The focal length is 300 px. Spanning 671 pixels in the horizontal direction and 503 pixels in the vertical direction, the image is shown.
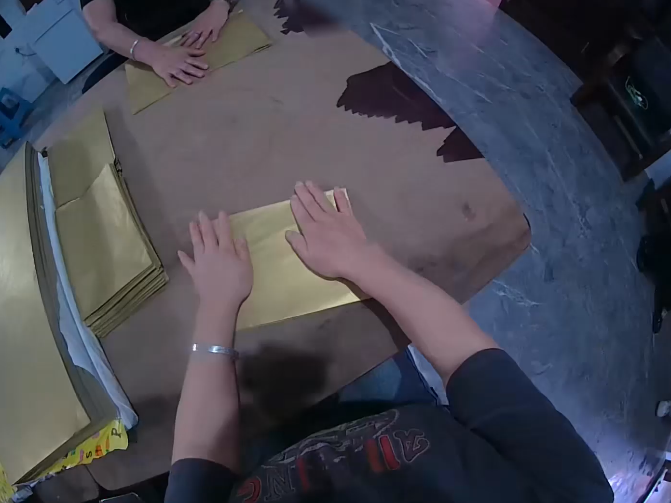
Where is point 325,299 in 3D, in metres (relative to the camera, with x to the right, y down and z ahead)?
(-0.014, 0.067, 0.409)

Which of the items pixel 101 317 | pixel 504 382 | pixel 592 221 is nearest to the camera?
pixel 504 382

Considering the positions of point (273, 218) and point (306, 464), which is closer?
point (306, 464)

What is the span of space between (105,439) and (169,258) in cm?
32.1

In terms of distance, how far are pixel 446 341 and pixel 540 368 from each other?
921 millimetres

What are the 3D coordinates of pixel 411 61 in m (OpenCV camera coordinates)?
(0.390, -0.945, 1.224)

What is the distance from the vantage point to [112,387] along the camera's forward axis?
334 mm

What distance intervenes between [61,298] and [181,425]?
317 mm

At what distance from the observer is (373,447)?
0.21m

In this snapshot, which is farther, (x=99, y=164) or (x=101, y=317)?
(x=99, y=164)

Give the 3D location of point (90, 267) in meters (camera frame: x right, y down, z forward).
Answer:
(-0.409, 0.021, 0.372)

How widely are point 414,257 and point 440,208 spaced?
0.318ft

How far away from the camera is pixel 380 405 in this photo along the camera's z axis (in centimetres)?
41.7

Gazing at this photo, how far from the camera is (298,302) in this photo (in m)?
0.41

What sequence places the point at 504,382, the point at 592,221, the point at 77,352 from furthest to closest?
the point at 592,221, the point at 77,352, the point at 504,382

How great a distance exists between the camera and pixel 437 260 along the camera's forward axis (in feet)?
1.43

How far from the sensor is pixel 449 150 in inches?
19.05

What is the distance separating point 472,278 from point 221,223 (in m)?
0.40

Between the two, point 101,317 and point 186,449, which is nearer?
point 186,449

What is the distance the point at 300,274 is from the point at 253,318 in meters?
0.09

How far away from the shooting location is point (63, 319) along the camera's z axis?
12.22 inches

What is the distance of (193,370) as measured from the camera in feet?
1.02

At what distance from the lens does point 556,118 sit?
117.4 cm
